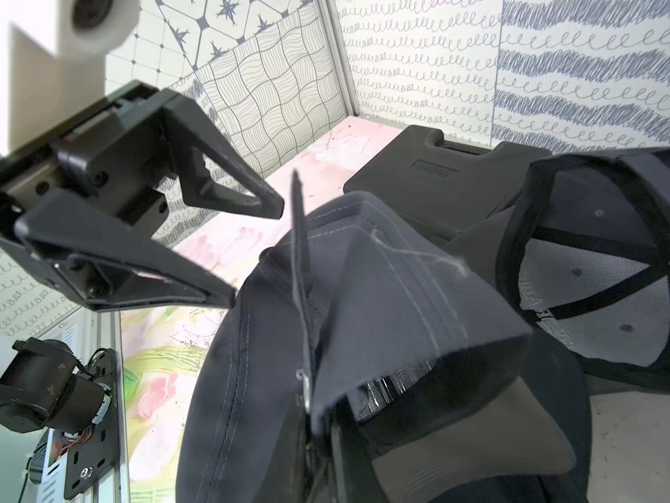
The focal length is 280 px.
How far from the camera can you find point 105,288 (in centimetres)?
13.3

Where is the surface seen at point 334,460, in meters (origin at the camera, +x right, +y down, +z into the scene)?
(0.000, 0.047, 0.069)

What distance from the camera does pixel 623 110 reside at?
1.239ft

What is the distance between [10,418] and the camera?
30.0 centimetres

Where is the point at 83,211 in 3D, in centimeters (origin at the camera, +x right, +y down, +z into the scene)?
(-10.0, -1.5, 10.3)

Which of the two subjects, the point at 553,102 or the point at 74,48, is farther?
the point at 553,102

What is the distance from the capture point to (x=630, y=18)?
0.327m

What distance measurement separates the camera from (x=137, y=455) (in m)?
0.356

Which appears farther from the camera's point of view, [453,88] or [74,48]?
[453,88]

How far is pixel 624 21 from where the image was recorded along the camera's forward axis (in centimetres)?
33.1

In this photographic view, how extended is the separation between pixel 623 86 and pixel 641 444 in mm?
362

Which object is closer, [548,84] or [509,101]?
[548,84]

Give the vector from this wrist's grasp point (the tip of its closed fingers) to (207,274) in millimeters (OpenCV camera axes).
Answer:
(-49, -39, 24)

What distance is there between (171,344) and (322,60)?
688 millimetres

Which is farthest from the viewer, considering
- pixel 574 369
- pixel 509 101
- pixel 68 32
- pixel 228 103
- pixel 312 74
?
pixel 312 74

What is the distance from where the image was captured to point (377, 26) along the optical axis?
1.903ft

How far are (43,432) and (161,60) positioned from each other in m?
0.624

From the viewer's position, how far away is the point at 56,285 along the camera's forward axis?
123 mm

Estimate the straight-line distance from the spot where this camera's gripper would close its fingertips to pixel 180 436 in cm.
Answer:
37.0

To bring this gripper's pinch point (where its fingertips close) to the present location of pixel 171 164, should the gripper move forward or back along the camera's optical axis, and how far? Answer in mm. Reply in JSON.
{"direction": "forward", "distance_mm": 73}

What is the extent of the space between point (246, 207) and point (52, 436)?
1.686 ft

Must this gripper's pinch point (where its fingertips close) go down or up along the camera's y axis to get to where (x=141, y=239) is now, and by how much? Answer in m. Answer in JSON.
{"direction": "up", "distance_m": 0.054}

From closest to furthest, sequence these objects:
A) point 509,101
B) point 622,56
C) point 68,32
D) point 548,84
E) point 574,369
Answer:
point 68,32 < point 574,369 < point 622,56 < point 548,84 < point 509,101

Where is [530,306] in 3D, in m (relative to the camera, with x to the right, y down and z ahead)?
(0.210, 0.055, 0.325)

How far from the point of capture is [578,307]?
1.055ft

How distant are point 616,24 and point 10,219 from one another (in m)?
0.550
